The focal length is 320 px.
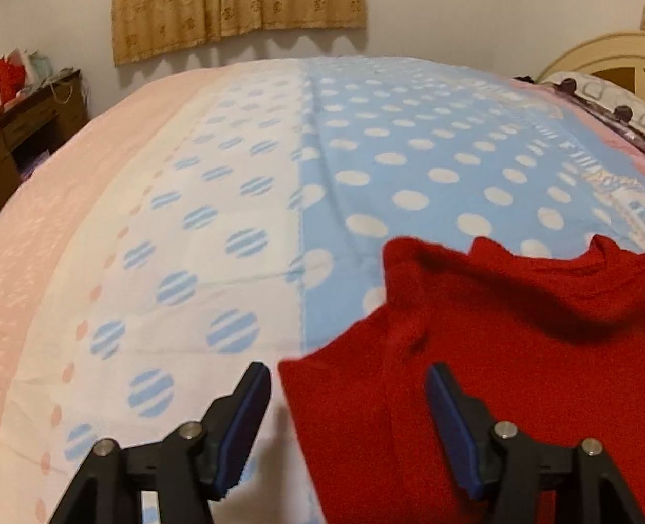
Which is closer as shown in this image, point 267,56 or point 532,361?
point 532,361

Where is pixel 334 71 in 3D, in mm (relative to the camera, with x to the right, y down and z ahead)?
(19, -439, 626)

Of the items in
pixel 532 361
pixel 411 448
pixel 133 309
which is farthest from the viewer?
pixel 133 309

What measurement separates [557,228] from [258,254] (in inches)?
9.89

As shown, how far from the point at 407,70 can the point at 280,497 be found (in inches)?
36.26

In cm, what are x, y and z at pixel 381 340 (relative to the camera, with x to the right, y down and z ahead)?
(2.7, 3.6, 13.9)

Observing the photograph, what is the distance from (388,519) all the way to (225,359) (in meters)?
0.11

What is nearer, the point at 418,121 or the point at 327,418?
the point at 327,418

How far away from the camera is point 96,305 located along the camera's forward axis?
0.586ft

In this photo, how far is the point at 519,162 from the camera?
308 millimetres

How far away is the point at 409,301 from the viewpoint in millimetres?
147

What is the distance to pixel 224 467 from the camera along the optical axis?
63 mm

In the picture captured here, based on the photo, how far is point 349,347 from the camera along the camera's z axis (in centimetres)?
13.8

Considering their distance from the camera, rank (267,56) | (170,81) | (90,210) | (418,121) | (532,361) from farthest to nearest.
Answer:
(267,56)
(170,81)
(418,121)
(90,210)
(532,361)

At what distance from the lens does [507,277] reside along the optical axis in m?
0.15

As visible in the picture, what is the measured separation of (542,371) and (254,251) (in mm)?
186

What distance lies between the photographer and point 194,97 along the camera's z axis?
1.745 ft

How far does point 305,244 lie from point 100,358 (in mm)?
153

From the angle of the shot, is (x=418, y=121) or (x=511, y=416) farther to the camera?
(x=418, y=121)

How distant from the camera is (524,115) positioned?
0.47 meters

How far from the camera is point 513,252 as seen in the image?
202mm

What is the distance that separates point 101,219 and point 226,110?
28.0 centimetres

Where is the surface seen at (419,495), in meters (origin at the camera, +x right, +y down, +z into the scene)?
(0.032, 0.080, 0.082)
